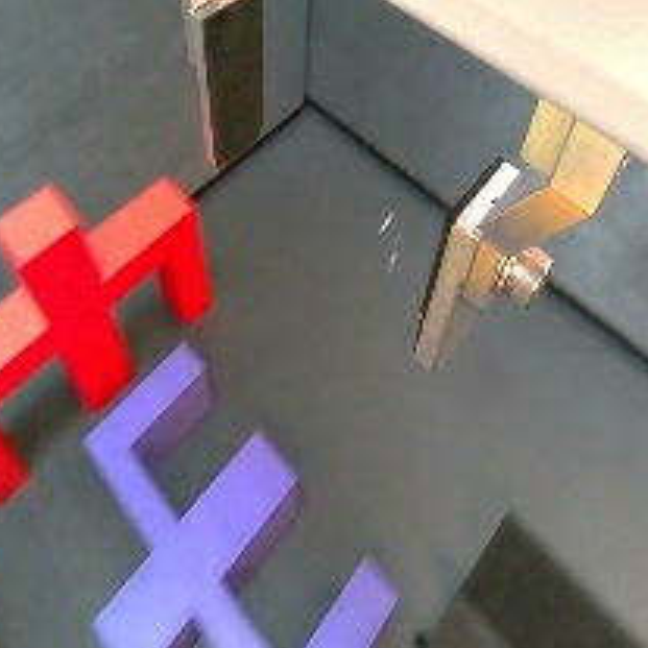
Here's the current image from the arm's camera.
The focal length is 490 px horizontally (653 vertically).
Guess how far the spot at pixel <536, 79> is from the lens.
About 0.068 m.
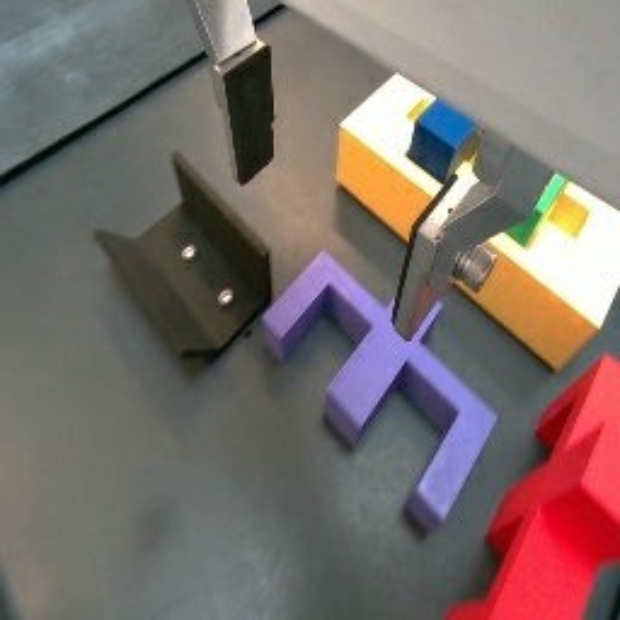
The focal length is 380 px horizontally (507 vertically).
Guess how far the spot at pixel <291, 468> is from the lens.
About 0.262 m.
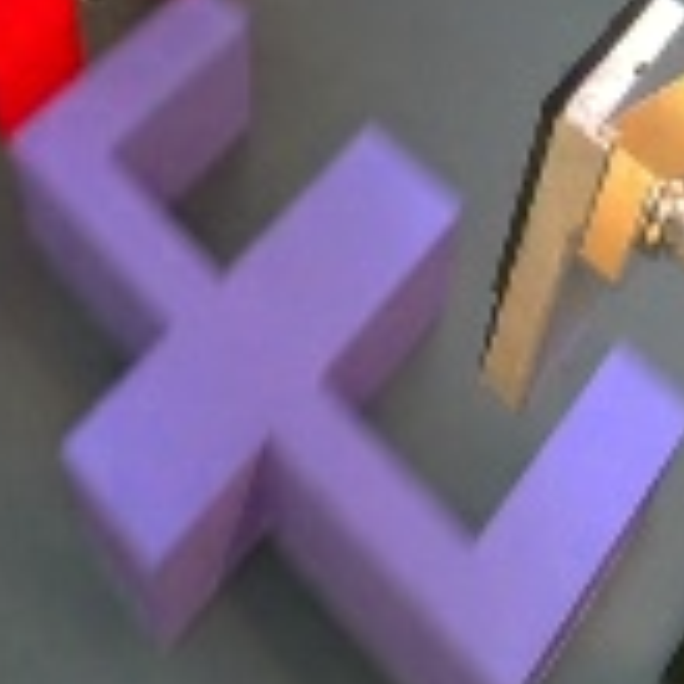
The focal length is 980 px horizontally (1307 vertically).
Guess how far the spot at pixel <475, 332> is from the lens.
About 0.261 m.
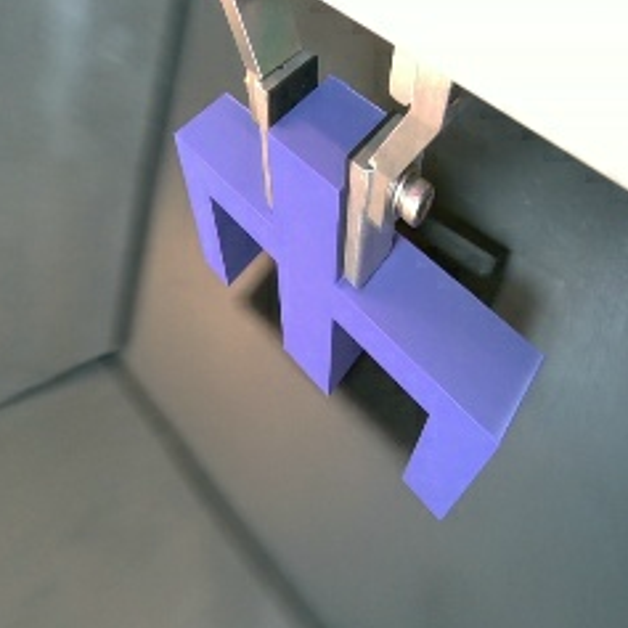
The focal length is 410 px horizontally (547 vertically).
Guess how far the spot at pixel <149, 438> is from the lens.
About 0.362 m.
